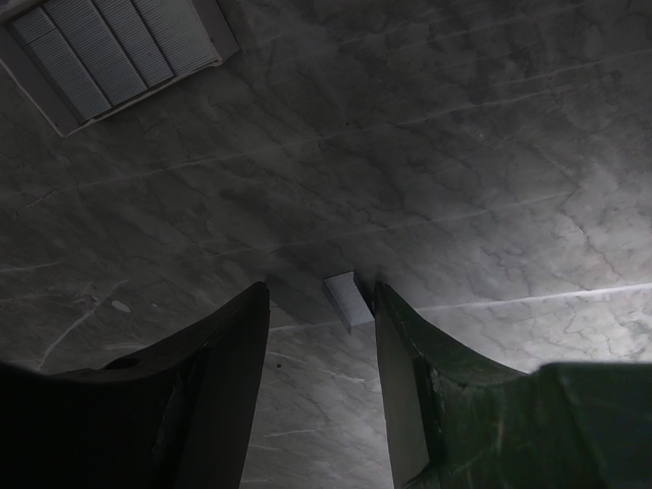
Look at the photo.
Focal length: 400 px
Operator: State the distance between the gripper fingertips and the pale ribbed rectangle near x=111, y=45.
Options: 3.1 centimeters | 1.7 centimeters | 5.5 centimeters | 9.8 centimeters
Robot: 9.8 centimeters
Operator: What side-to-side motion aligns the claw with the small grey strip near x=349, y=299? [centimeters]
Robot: Right 1.1 centimeters
